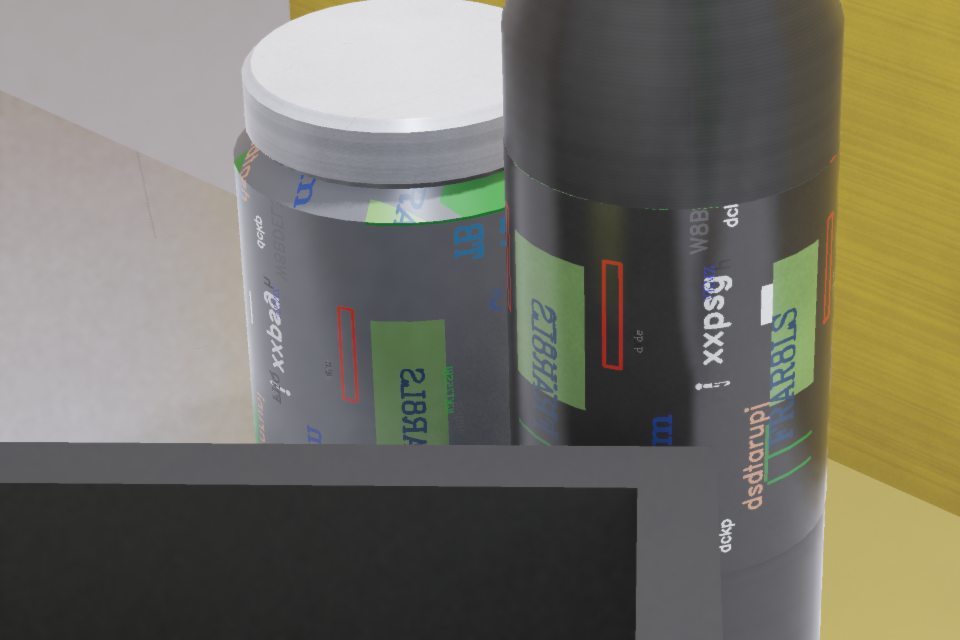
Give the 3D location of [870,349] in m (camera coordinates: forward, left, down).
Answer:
(0.964, -0.137, 0.010)

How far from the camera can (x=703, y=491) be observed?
46.3 centimetres

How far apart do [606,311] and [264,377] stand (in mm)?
116

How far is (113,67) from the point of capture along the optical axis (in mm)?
2996

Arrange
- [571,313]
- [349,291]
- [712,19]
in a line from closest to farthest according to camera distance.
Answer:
[712,19], [571,313], [349,291]

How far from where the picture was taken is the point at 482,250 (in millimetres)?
542

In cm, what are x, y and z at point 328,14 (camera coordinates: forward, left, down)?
(57.7, 3.2, -6.4)

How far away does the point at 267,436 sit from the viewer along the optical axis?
1.905 feet

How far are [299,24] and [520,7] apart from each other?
0.362 ft

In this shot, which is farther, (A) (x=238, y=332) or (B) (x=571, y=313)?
(A) (x=238, y=332)

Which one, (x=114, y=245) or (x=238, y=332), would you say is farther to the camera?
(x=114, y=245)

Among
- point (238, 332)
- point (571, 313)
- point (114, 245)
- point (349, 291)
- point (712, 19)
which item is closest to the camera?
point (712, 19)

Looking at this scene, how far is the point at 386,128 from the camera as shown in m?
0.530

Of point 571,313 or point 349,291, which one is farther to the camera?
point 349,291

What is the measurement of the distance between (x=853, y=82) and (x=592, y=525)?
1.580 feet

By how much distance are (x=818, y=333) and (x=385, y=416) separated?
10.3 cm

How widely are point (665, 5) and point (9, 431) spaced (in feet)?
0.786

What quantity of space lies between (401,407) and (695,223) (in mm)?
108

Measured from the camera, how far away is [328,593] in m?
0.479

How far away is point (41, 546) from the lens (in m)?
0.477

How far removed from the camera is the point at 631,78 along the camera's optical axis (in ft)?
1.498

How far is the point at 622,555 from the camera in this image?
47.1cm

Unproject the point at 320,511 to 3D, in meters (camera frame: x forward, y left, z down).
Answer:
(0.470, 0.027, 0.033)
